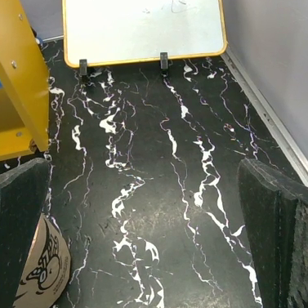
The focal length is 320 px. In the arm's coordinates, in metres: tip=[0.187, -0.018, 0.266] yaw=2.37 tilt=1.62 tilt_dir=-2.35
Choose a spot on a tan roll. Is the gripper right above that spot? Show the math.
Tan roll: pixel (49, 272)
Spot straight below the gripper: (171, 305)
Offset right in the image ≈ -0.116 m
Offset up in the image ≈ 0.019 m
Image right, in the arm's axes = (cos(yaw), sin(yaw)) = (cos(2.37), sin(2.37)) = (-0.717, 0.697)
Image up, in the arm's axes = (-sin(yaw), cos(yaw)) = (-0.697, -0.717)
Move = offset right × image right + offset up × image up = -0.116 × (-0.717, 0.697) + 0.019 × (-0.697, -0.717) = (0.070, -0.094) m
Goal = tip + move = (0.187, -0.018) + (0.070, -0.094) = (0.257, -0.112) m
Distance to move = √(0.070² + (-0.094)²) = 0.117 m
Lined up (within 0.02 m)? 0.117 ≥ 0.02, so no
